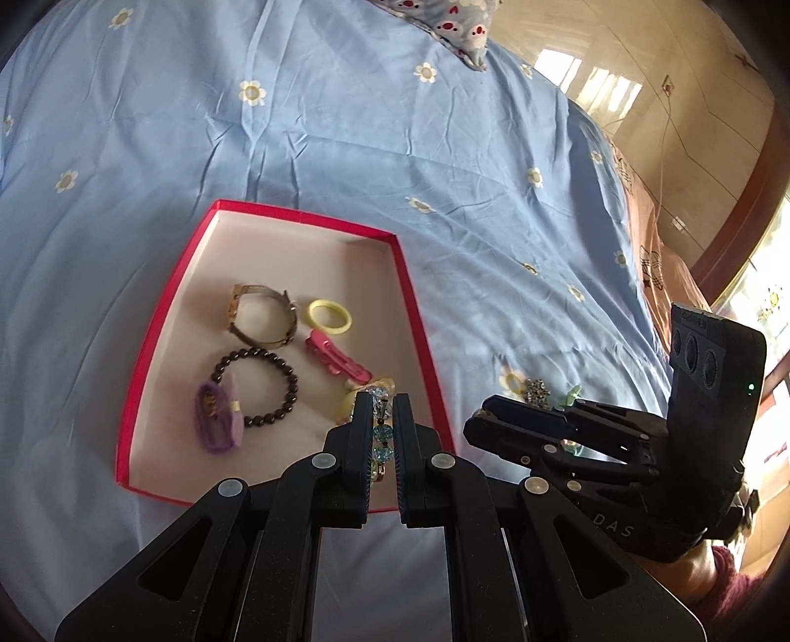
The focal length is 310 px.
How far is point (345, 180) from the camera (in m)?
0.427
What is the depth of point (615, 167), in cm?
62.6
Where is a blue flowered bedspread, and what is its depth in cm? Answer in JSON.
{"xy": [327, 105], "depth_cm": 39.9}
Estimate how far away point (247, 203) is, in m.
0.287
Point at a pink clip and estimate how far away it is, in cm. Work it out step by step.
Location: (316, 344)
Endpoints: (308, 337), (364, 384)
Size in the image = √((364 - 308)² + (384 - 337)²) = 73 px
True size ≈ 5.5 cm
Depth = focal length × true size / size in the image = 310 × 5.5 / 73 = 23.4 cm
